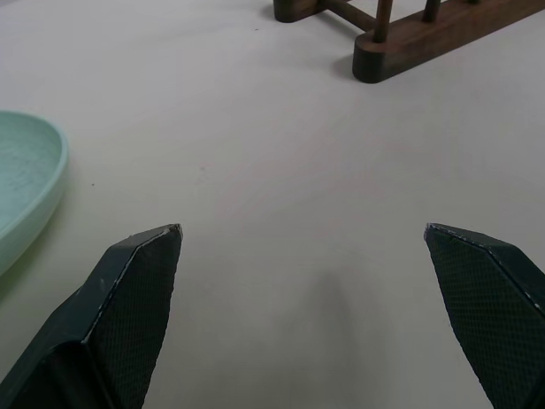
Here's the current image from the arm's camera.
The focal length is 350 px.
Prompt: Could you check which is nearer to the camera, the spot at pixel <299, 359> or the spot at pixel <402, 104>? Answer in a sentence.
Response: The spot at pixel <299, 359> is nearer the lens.

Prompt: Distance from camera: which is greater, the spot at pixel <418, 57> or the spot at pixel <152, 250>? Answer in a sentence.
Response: That's the spot at pixel <418, 57>.

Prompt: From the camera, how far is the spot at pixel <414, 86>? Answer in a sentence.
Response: Its depth is about 20.4 cm.

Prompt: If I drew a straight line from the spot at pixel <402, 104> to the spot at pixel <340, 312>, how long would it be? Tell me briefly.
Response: About 12.9 cm apart.

